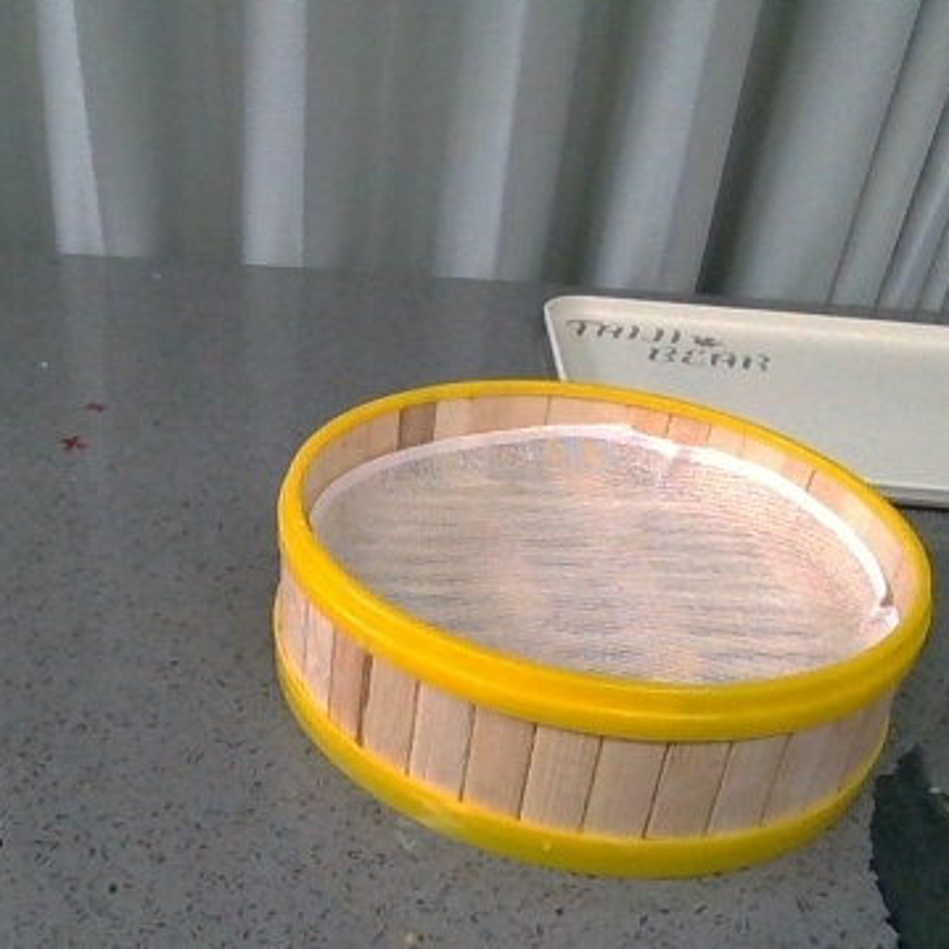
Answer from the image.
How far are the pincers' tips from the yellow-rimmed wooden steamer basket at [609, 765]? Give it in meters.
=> The yellow-rimmed wooden steamer basket at [609, 765] is 0.192 m away.
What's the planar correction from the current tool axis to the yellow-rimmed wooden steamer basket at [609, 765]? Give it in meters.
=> The sideways and vertical offset from the gripper's axis to the yellow-rimmed wooden steamer basket at [609, 765] is 0.066 m to the right and 0.111 m down.
